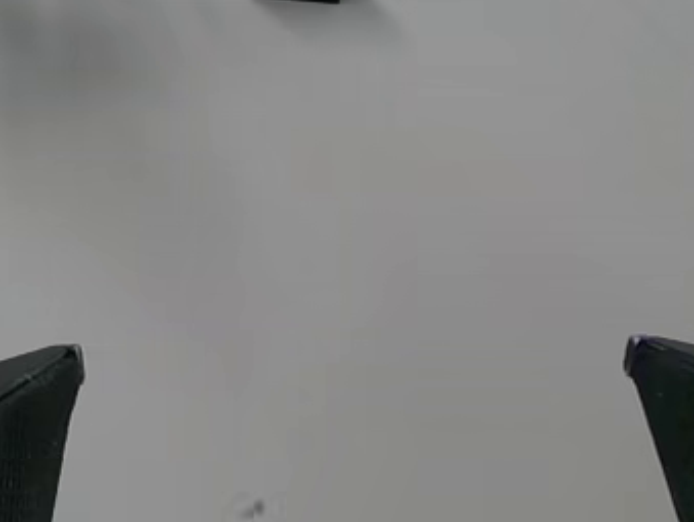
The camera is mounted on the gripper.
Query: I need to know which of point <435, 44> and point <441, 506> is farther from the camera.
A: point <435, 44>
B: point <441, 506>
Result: A
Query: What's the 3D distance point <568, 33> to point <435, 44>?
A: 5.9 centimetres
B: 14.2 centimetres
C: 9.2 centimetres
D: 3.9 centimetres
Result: A
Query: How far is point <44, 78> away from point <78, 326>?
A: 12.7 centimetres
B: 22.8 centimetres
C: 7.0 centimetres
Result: A
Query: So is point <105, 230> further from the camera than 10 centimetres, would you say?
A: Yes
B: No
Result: A
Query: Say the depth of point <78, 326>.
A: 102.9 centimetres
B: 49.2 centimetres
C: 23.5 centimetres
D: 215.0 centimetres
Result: C
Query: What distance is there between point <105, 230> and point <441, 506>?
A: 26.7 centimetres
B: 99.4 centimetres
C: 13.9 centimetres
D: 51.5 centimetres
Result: C
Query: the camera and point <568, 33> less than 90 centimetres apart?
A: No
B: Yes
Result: B
